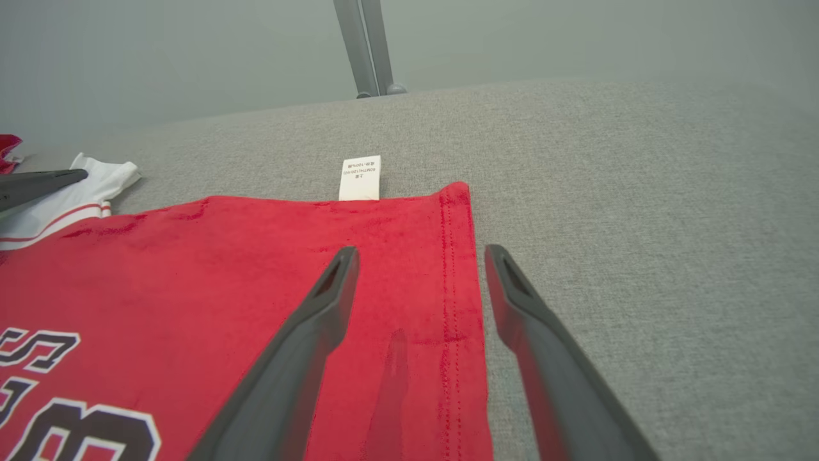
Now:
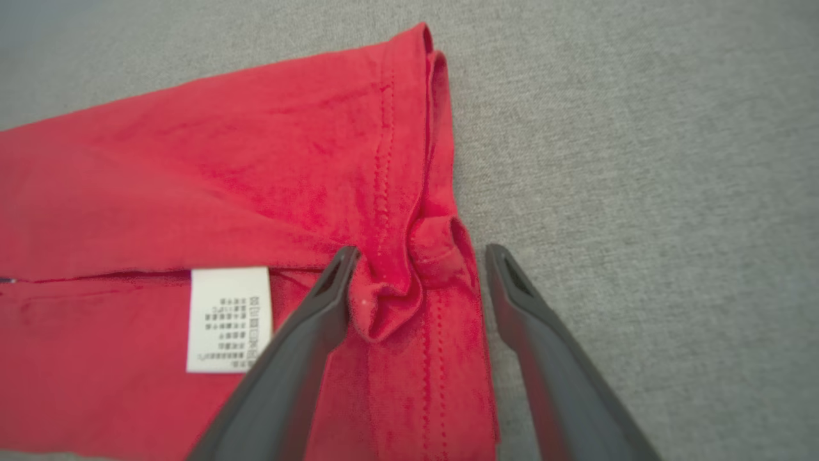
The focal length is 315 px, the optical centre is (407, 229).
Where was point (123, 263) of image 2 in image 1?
out of view
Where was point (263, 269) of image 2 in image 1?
out of view
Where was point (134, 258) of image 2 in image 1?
out of view
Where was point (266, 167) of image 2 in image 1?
out of view
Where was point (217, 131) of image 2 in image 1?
hidden
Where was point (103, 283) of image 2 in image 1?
out of view
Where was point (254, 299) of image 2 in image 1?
out of view
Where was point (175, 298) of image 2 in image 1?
out of view
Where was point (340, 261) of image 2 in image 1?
on the gripper
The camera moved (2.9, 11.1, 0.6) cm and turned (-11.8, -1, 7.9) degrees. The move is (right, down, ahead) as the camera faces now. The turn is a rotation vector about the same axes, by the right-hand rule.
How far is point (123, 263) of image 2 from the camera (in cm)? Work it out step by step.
Same point in image 1: out of view, so can't triangulate
Depth by eye ≈ 12.3 cm
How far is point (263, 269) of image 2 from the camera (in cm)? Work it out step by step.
Same point in image 1: out of view, so can't triangulate
Depth by eye ≈ 11.2 cm
